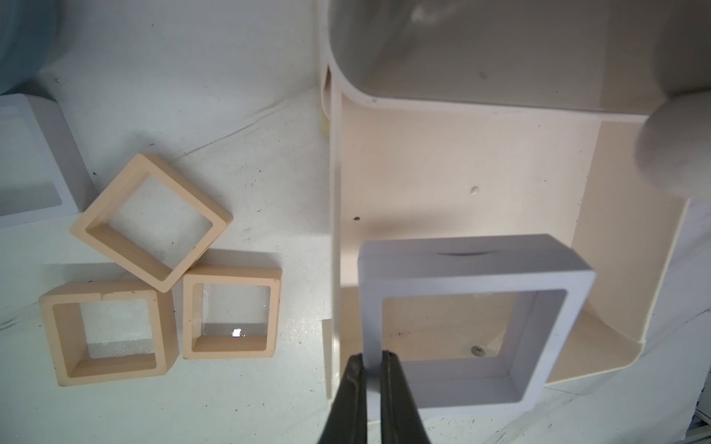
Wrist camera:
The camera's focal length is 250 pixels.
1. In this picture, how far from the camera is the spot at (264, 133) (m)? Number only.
0.193
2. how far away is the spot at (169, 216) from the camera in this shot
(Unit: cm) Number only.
19.1
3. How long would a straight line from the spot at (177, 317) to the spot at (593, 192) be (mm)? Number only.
344
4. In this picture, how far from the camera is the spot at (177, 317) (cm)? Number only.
21.0
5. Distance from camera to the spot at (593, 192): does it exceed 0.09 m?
Yes.
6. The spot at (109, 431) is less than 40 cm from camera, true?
Yes.
